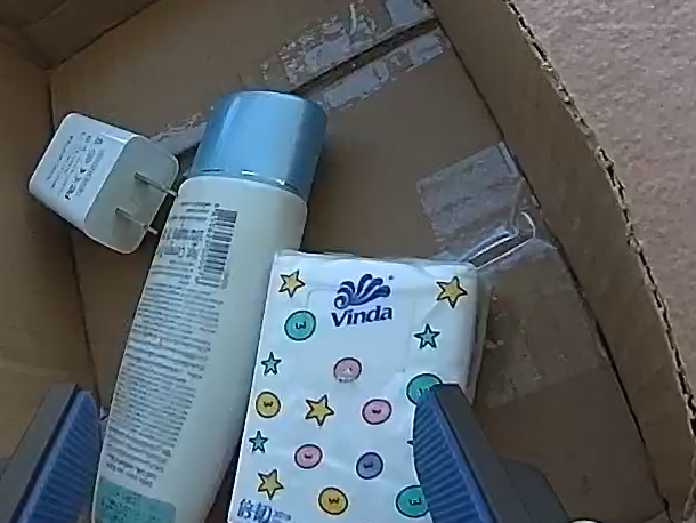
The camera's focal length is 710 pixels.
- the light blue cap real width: 3.5 centimeters
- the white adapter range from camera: 21.3 centimeters
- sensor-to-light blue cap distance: 20.0 centimeters
